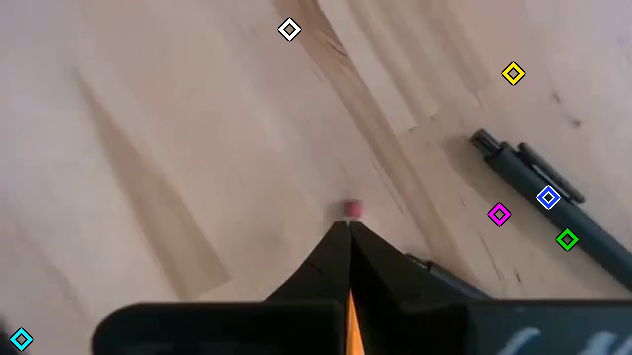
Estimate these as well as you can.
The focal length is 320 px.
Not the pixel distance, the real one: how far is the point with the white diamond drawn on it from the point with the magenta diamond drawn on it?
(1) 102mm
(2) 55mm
(1)

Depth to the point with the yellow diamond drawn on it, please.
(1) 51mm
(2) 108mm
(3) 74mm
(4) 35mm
(2)

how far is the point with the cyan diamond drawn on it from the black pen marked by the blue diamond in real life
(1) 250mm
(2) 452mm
(1)

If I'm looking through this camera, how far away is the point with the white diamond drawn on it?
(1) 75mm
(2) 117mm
(2)

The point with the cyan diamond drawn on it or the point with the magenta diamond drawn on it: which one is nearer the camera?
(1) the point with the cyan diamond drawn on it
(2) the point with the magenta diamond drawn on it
(2)

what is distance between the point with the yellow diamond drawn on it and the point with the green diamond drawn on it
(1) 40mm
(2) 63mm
(2)

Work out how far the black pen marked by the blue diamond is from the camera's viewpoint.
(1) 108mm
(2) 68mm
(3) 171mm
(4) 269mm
(1)

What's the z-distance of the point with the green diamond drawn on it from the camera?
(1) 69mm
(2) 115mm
(2)

